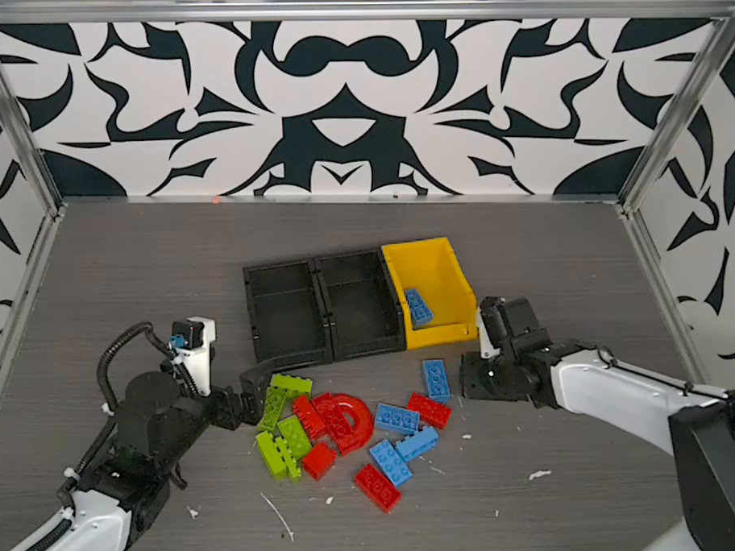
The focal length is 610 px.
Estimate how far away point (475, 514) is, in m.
0.857
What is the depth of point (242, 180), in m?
1.250
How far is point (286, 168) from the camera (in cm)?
124.3
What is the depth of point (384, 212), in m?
1.253
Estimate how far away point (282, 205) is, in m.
1.248
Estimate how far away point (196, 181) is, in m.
1.250
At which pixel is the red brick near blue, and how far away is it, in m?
(430, 411), 0.936 m
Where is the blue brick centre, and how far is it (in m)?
(388, 417), 0.930 m
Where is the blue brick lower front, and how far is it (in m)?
(386, 454), 0.892 m
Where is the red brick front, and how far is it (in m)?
(370, 480), 0.870 m
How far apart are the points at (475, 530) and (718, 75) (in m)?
0.848
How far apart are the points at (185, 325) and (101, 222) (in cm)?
60.4
